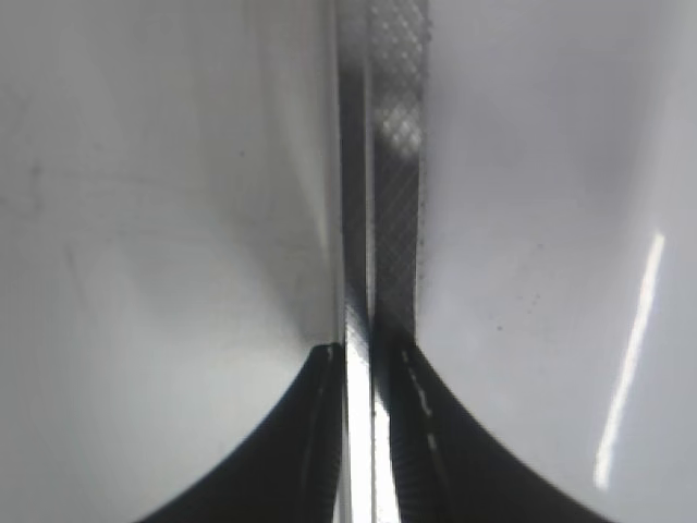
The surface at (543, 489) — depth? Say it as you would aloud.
Seven centimetres
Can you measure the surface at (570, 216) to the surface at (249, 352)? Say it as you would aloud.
Eight centimetres
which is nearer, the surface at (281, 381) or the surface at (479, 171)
The surface at (479, 171)
